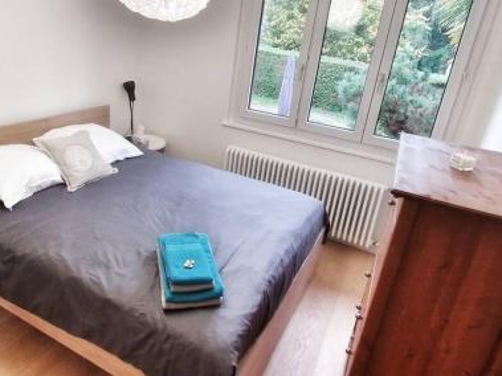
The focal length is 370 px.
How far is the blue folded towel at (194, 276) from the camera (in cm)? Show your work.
Endpoints: (190, 232), (190, 308)
Real size ≈ 31.7 cm
Apparent size = 308 - 232 = 76 px
Distance = focal length * real size / apparent size = 370 * 31.7 / 76 = 154.3 cm
